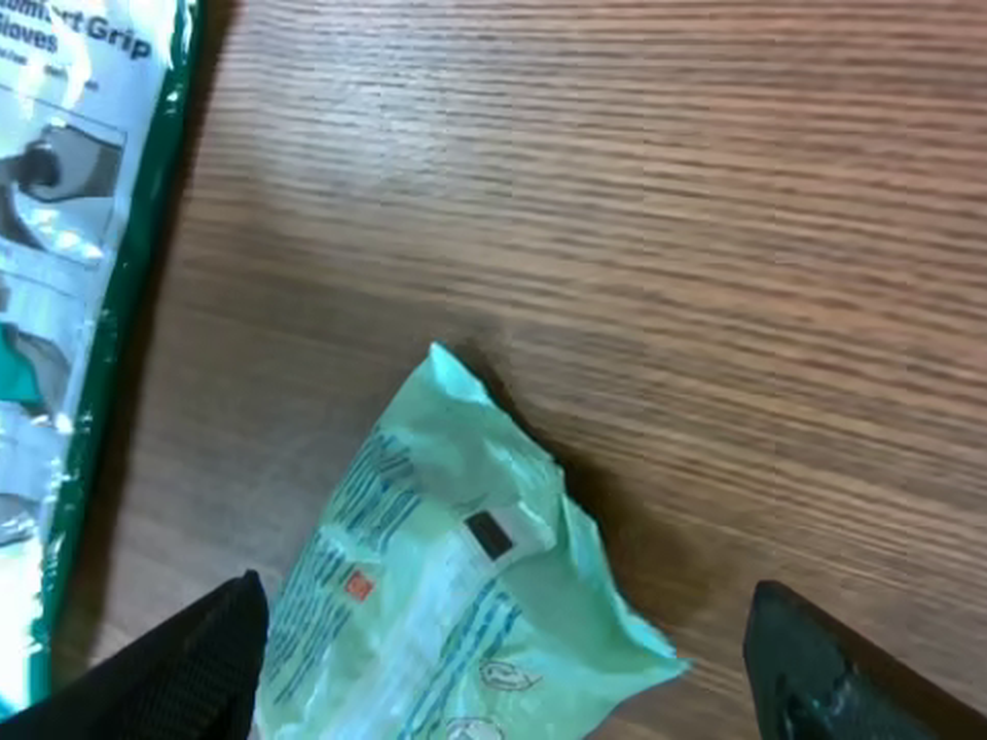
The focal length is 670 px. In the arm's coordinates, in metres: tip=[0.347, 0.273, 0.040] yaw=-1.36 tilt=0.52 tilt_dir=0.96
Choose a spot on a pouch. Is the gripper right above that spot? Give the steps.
Pouch: pixel (453, 597)
Spot straight below the gripper: (571, 543)
Error right in the picture ≈ -0.019 m
Error up in the picture ≈ -0.009 m
Picture right, in the arm's axes = (cos(yaw), sin(yaw)) = (cos(-1.36), sin(-1.36)) = (0.209, -0.978)
Picture up, in the arm's axes = (-sin(yaw), cos(yaw)) = (0.978, 0.209)
Move = error right · picture right + error up · picture up = -0.019 · (0.209, -0.978) + (-0.009) · (0.978, 0.209) = (-0.013, 0.017) m
Goal = tip + move = (0.347, 0.273) + (-0.013, 0.017) = (0.334, 0.290) m
Length of the move = √((-0.013)² + 0.017²) = 0.021 m
Lined up (within 0.02 m)? 0.021 ≥ 0.02, so no
